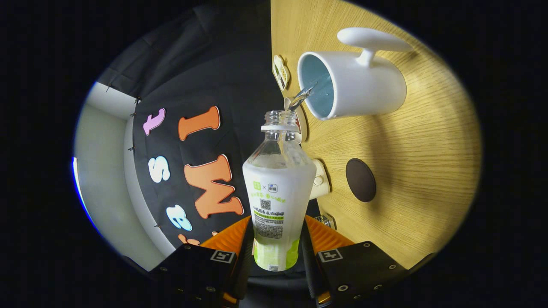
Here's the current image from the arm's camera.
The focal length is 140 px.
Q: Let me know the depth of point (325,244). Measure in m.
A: 0.083 m
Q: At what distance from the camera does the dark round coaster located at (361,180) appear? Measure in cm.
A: 24.4 cm
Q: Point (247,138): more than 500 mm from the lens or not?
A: Yes
